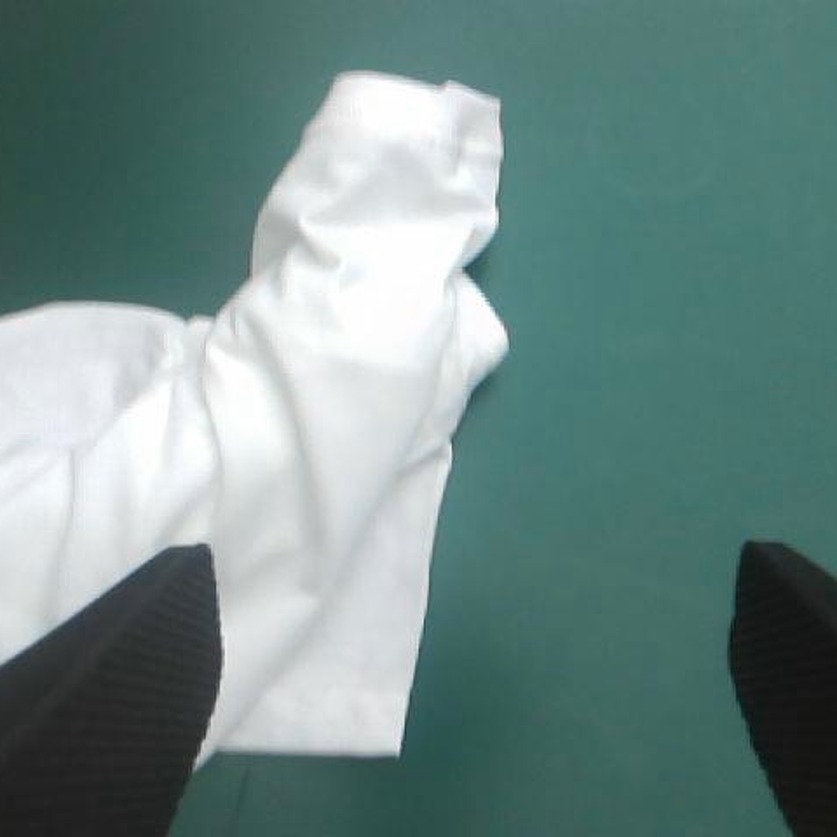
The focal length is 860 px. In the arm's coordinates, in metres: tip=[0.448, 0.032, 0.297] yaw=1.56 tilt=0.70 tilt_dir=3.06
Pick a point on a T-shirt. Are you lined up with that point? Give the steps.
T-shirt: pixel (328, 501)
Spot straight below the gripper: (424, 648)
Offset right in the picture: about -0.037 m
Offset up in the picture: about 0.047 m
Picture right, in the arm's axes = (cos(yaw), sin(yaw)) = (cos(1.56), sin(1.56)) = (0.011, 1.000)
Picture up, in the arm's axes = (-sin(yaw), cos(yaw)) = (-1.000, 0.011)
Move = offset right * picture right + offset up * picture up = -0.037 * (0.011, 1.000) + 0.047 * (-1.000, 0.011) = (-0.047, -0.036) m
New position = tip + move = (0.448, 0.032) + (-0.047, -0.036) = (0.401, -0.004) m
Distance to move = sqrt((-0.047)^2 + (-0.036)^2) = 0.059 m
Lined up (within 0.02 m)? 0.059 >= 0.02, so no
